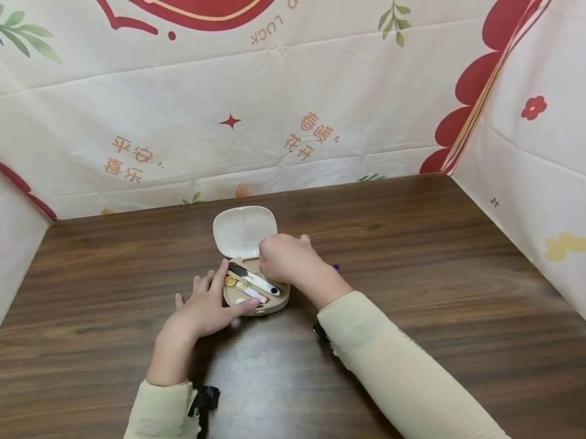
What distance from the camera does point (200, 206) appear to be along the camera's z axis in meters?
0.696

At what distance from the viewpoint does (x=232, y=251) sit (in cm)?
54.0

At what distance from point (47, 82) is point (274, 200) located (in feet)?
1.628

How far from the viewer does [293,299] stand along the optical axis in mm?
526

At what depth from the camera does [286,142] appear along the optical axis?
2.054 feet

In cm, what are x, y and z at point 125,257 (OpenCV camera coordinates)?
(-36.1, 9.2, 58.1)

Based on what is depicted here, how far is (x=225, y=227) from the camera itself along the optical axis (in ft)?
1.704

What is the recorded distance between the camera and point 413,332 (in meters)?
0.502

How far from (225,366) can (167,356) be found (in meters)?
0.130

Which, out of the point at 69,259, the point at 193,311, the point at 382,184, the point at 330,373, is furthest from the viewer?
the point at 382,184

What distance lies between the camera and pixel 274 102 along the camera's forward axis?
551 mm

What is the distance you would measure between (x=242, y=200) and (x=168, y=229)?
7.69 inches

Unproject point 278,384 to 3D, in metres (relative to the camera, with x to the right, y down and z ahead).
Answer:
(-0.022, 0.276, 0.440)

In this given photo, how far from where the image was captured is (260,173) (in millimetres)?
673

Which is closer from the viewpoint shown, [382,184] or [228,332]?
[228,332]

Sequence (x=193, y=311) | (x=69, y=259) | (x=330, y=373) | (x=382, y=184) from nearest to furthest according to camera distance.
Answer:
(x=193, y=311) → (x=330, y=373) → (x=69, y=259) → (x=382, y=184)

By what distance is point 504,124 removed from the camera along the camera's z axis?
22.58 inches

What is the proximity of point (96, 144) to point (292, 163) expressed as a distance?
15.95 inches

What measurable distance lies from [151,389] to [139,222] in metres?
0.443

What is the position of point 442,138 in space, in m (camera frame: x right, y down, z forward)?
(0.328, -0.200, 0.711)

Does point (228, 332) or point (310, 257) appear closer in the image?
point (310, 257)

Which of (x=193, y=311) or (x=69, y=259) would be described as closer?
(x=193, y=311)

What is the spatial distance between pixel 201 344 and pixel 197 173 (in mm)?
384
